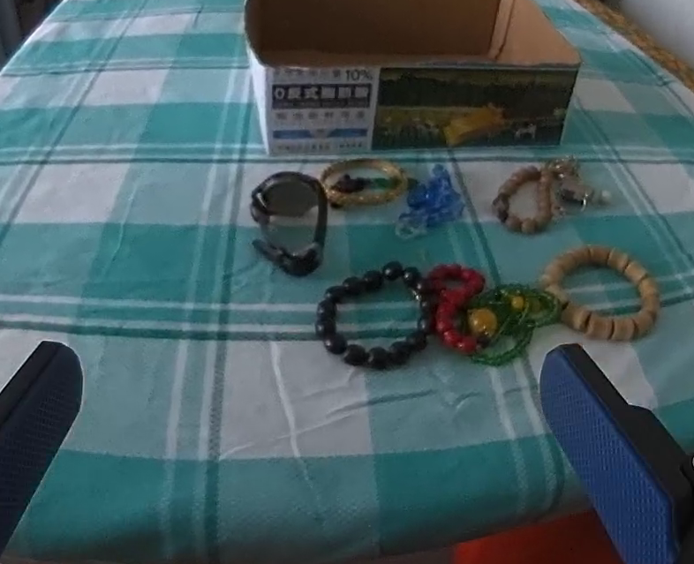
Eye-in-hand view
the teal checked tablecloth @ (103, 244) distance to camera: 34 centimeters
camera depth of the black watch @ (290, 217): 35 centimeters
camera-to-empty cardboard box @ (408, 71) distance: 38 centimeters
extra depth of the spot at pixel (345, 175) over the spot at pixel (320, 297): 8 centimeters
